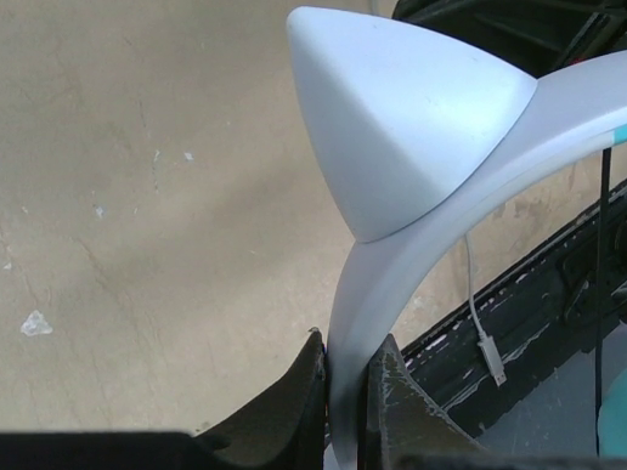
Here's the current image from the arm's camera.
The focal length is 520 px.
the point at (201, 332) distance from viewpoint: 40.7 centimeters.
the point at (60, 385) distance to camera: 37.7 centimeters.
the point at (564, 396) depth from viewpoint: 52.4 centimeters.
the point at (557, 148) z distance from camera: 8.7 centimeters.
